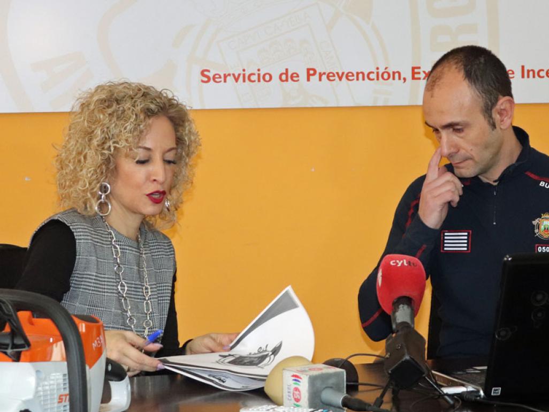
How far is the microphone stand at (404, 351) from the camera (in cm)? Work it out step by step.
Edge pixels: (401, 297), (381, 405)
True size ~ 14.3 cm
Size in the image = sqrt((401 - 381)**2 + (405 - 297)**2) = 110 px
Focal length ~ 1500 px
Depth = focal length * true size / size in the image = 1500 * 14.3 / 110 = 195.0 cm
